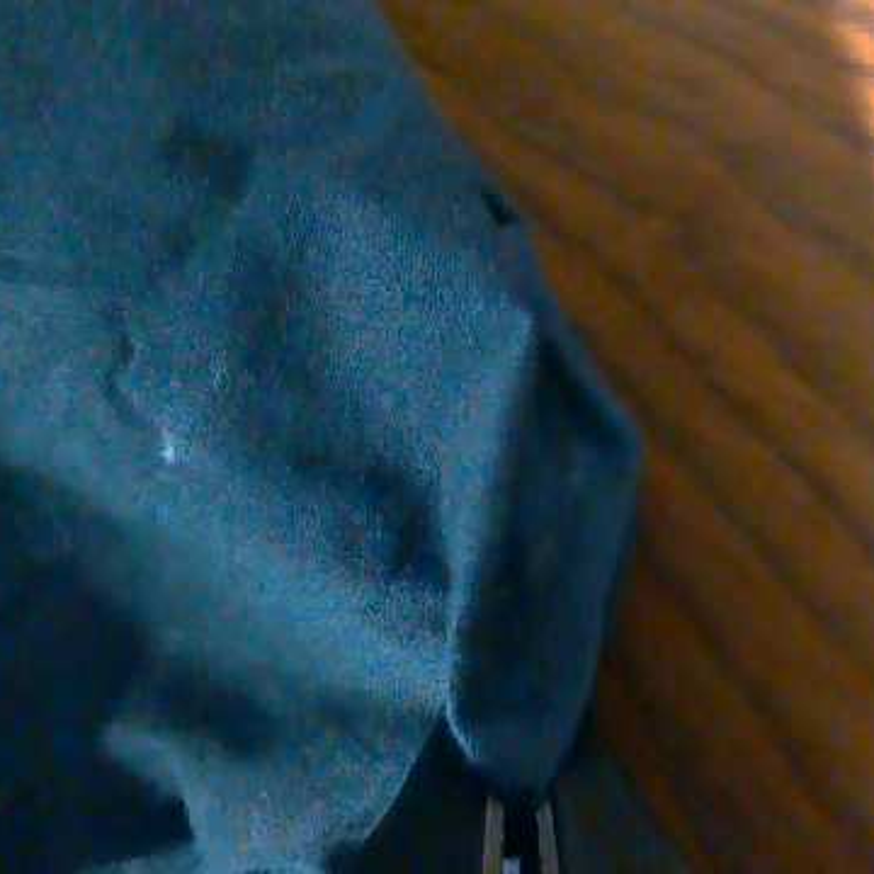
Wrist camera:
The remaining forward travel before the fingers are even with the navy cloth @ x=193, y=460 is 0.043 metres.
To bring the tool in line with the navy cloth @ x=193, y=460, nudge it left.
